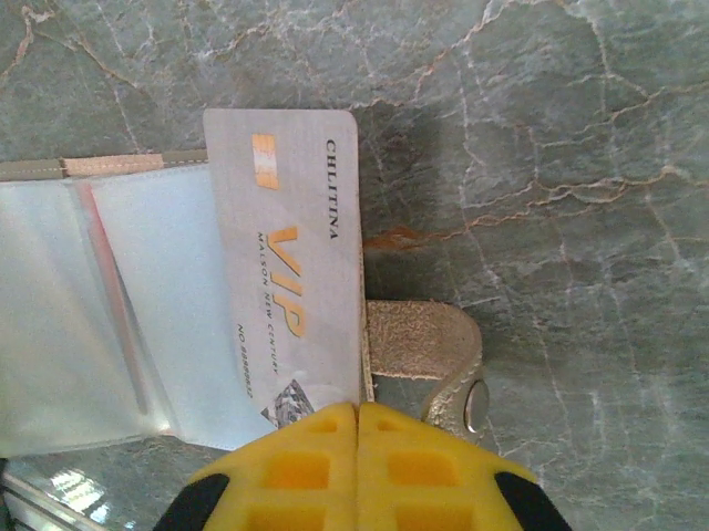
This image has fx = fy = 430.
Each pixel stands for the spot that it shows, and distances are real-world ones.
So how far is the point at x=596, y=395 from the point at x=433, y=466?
around 4.9 cm

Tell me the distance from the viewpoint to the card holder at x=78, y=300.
around 15.2 cm

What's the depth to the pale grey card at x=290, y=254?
around 9.7 cm

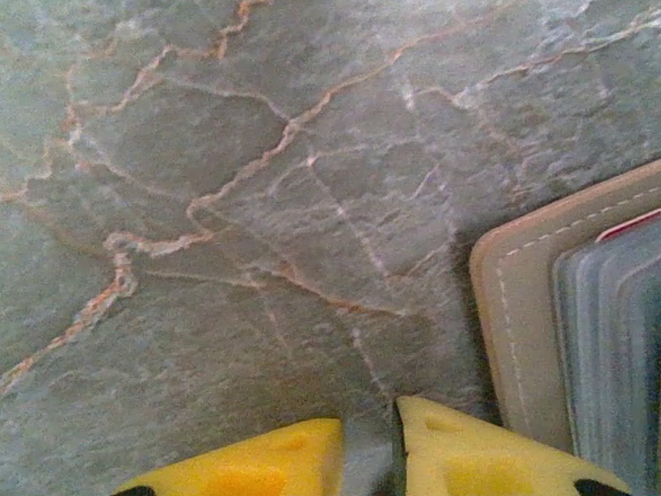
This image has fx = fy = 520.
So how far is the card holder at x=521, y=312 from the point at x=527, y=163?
around 2.4 cm

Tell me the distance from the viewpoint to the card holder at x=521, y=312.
around 8.3 cm

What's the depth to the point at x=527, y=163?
around 8.0 cm

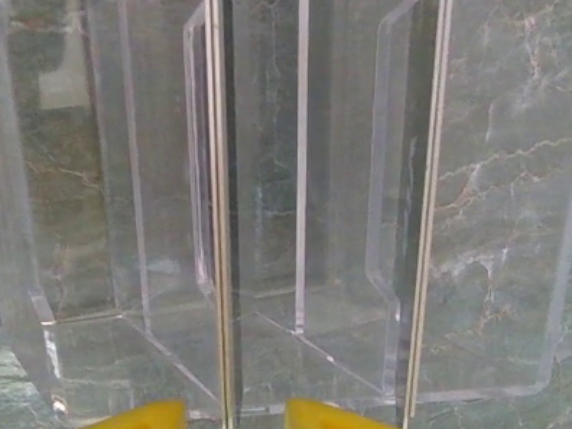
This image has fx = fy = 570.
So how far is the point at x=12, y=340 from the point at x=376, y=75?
around 12.2 cm

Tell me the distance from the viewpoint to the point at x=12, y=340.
around 14.6 cm

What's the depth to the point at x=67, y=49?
around 12.8 cm

